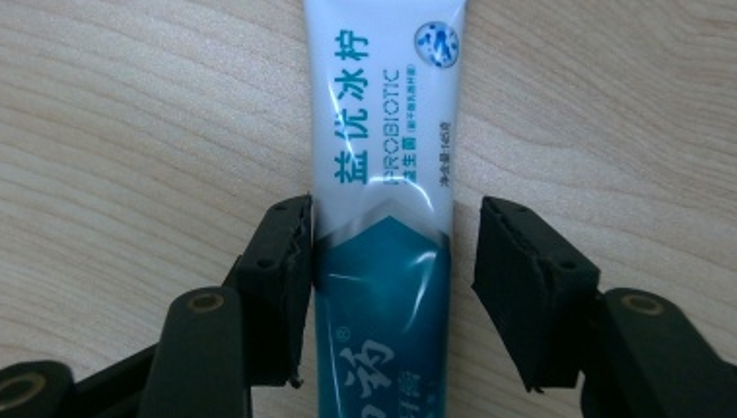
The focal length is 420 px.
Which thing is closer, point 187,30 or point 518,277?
point 518,277

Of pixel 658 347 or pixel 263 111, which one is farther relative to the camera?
pixel 263 111

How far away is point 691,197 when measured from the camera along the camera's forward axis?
0.395 ft

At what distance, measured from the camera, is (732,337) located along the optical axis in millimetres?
123

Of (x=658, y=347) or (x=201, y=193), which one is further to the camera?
(x=201, y=193)

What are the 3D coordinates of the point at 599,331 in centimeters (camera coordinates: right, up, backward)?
(3.7, -1.9, -6.8)

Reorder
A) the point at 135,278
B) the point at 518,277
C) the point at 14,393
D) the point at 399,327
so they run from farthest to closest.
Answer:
the point at 135,278
the point at 399,327
the point at 518,277
the point at 14,393

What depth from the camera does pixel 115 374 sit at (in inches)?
2.39

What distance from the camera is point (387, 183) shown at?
104mm

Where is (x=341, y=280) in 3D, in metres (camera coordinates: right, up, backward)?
(-0.006, -0.016, -0.093)

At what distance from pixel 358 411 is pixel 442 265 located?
40 millimetres

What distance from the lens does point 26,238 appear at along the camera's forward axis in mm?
120

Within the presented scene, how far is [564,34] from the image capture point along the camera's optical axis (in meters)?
0.118

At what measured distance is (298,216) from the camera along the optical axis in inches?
3.32

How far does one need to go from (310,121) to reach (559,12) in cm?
7.6

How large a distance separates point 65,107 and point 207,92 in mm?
42

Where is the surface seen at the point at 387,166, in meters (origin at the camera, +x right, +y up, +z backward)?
(0.005, 0.011, -0.104)

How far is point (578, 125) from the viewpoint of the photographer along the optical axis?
0.392ft

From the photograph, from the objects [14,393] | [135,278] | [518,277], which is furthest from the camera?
[135,278]

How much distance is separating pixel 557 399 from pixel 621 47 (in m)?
0.102

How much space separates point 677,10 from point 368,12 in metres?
0.087

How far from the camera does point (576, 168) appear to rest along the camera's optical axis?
12.0 cm
